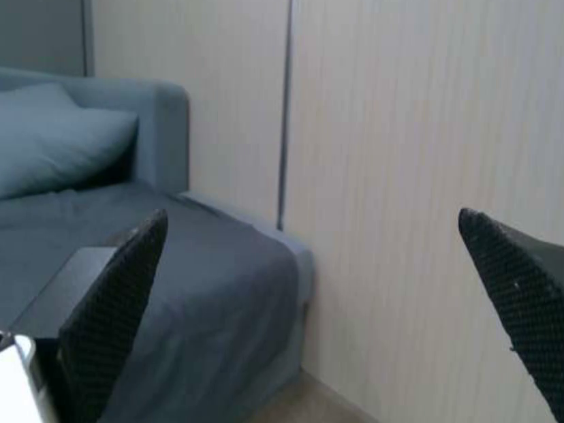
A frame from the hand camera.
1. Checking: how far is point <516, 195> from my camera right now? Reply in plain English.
Point <516, 195> lies at roughly 560 mm from the camera.
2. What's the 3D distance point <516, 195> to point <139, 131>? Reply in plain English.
Measured in 3D, the distance from point <516, 195> to point <139, 131> is 1107 mm.
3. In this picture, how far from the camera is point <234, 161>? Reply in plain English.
The camera is separated from point <234, 161> by 1037 mm.
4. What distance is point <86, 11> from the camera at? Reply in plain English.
From the viewpoint of this photo, point <86, 11> is 1663 mm away.
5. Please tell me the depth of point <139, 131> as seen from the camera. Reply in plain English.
Relative to the camera, point <139, 131> sits at a depth of 1174 mm.
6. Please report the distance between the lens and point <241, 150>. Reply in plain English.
In camera coordinates, point <241, 150> has a depth of 1013 mm.
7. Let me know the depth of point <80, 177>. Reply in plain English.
Point <80, 177> lies at roughly 1071 mm from the camera.
